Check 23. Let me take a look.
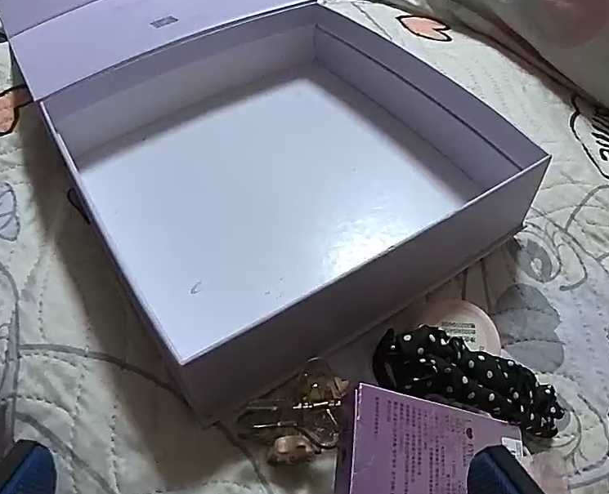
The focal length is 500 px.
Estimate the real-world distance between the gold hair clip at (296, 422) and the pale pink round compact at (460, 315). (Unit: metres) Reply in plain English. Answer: Somewhere around 0.103 meters.
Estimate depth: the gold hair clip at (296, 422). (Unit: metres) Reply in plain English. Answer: The camera is 0.192 meters from the gold hair clip at (296, 422).
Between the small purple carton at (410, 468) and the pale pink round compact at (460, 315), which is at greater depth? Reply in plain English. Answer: Farther: the pale pink round compact
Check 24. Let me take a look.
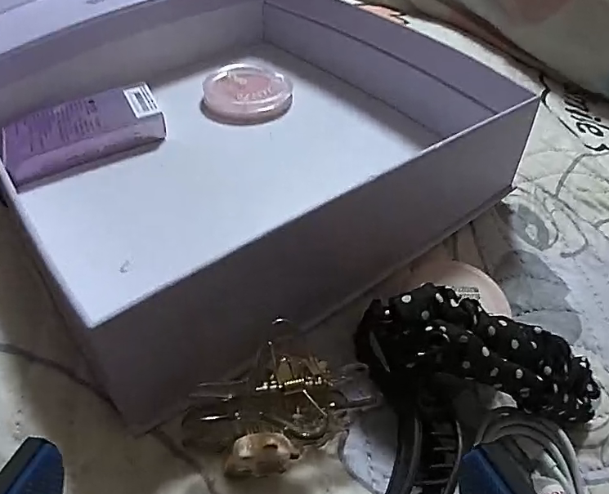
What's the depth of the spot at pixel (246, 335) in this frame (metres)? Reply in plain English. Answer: 0.160 meters from the camera.
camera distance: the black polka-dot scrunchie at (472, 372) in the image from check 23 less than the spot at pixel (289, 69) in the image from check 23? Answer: Yes
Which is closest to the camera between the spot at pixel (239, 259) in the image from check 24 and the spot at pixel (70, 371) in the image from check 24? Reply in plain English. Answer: Going with the spot at pixel (239, 259) in the image from check 24.
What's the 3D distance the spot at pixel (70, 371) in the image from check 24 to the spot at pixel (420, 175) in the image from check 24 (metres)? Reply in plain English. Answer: Looks like 0.143 meters.
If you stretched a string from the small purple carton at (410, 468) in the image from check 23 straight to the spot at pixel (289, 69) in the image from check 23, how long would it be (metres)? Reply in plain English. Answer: About 0.319 meters, straight-line.
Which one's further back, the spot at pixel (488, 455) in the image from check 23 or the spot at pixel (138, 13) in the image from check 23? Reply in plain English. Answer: I think the spot at pixel (138, 13) in the image from check 23.
